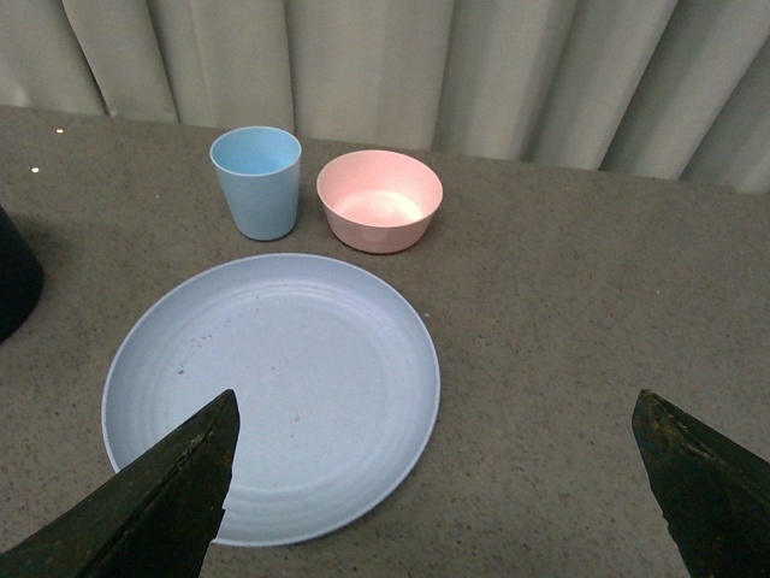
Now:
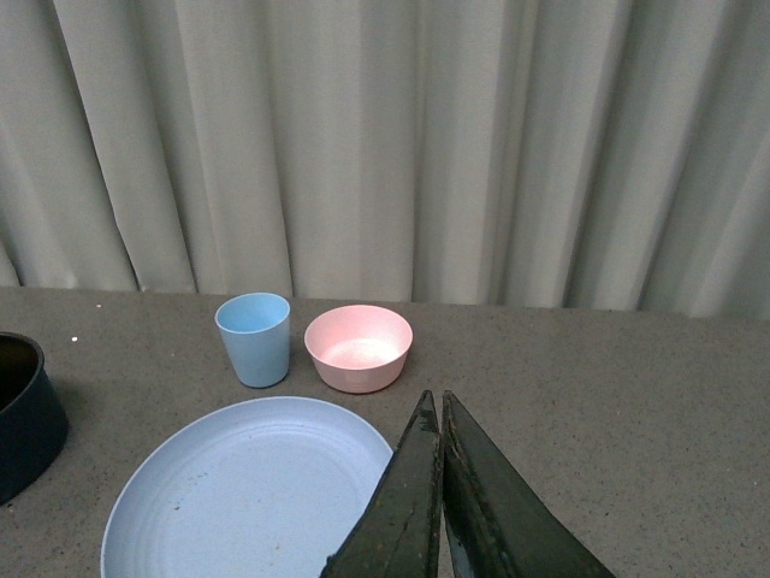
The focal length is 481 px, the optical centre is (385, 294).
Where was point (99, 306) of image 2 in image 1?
[60, 131]
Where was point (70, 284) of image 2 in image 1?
[19, 101]
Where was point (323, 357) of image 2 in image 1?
[337, 209]
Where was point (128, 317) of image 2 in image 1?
[98, 147]
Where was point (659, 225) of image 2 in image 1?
[739, 78]
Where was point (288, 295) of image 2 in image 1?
[292, 133]
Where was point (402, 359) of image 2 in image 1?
[428, 218]
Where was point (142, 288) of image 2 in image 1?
[111, 112]
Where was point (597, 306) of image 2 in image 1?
[639, 172]
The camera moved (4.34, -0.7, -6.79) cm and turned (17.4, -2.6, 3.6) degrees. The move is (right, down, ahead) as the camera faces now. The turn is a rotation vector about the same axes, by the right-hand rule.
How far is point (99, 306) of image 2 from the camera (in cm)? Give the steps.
In image 1: (60, 131)
Lens distortion: small
Without the rotation = (60, 131) rotated by (-17.4, 2.6, -3.6) degrees = (100, 303)
Disparity in y = 303 - 306 = -3 px, too small to triangulate
Depth by eye ≈ 66.8 cm
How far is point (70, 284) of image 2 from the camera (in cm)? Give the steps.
In image 1: (19, 101)
Lens distortion: small
Without the rotation = (19, 101) rotated by (-17.4, 2.6, -3.6) degrees = (67, 280)
Disparity in y = 280 - 284 = -4 px, too small to triangulate
Depth by eye ≈ 72.1 cm
